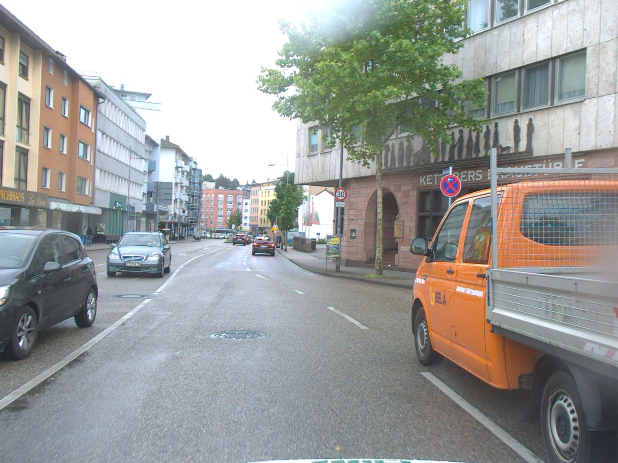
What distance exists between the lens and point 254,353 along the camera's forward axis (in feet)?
25.7

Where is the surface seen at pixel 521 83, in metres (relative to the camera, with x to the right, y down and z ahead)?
(7.64, -5.08, 22.28)

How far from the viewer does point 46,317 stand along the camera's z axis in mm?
8159

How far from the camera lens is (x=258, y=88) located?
945 inches

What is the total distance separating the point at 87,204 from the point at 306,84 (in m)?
39.3

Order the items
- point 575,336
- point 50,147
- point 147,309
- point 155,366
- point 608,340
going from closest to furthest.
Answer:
point 608,340, point 575,336, point 155,366, point 147,309, point 50,147

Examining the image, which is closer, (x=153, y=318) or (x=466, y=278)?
(x=466, y=278)

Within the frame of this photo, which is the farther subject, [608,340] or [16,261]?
[16,261]

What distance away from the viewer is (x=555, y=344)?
3.98m

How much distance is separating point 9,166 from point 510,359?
39208 millimetres

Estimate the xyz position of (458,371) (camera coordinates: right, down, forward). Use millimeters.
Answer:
(1595, 1426, 6646)

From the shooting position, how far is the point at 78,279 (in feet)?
29.1

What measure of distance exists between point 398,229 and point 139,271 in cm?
1330

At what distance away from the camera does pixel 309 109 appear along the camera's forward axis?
21.7m

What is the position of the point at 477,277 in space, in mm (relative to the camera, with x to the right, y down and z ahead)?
(1488, 388, 5504)

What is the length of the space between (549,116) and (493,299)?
1771 cm

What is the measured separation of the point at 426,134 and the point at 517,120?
3.34 meters

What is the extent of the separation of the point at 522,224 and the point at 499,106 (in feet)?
67.3

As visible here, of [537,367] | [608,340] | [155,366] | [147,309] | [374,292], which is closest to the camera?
[608,340]

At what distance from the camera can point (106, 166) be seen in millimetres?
61768

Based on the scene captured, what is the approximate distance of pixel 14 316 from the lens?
699cm

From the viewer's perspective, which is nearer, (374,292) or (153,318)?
(153,318)

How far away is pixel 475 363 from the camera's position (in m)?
5.62
